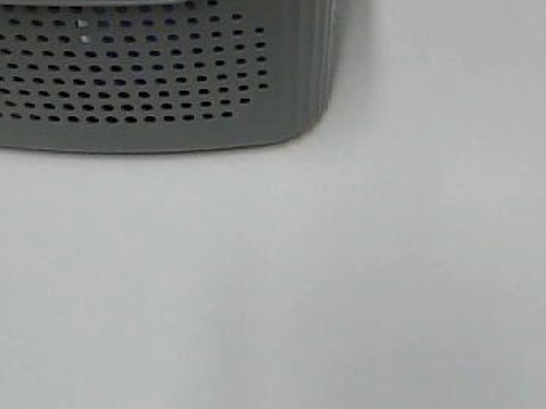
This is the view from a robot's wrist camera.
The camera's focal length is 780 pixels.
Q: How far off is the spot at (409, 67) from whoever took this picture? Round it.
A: about 49cm
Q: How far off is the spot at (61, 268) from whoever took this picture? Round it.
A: about 42cm
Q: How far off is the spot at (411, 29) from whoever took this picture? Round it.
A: about 51cm
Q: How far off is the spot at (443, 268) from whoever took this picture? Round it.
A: about 41cm
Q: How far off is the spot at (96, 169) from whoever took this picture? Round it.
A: about 46cm
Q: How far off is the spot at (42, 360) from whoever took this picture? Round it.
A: about 39cm
